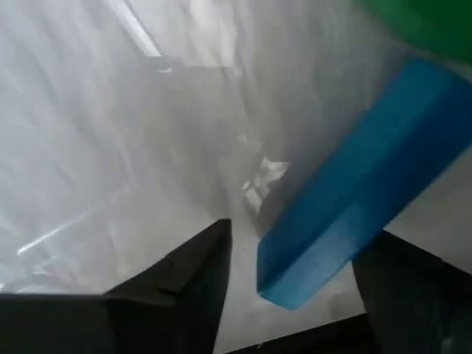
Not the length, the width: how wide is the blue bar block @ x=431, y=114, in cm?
2.4 cm

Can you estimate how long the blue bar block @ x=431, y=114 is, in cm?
7.6 cm

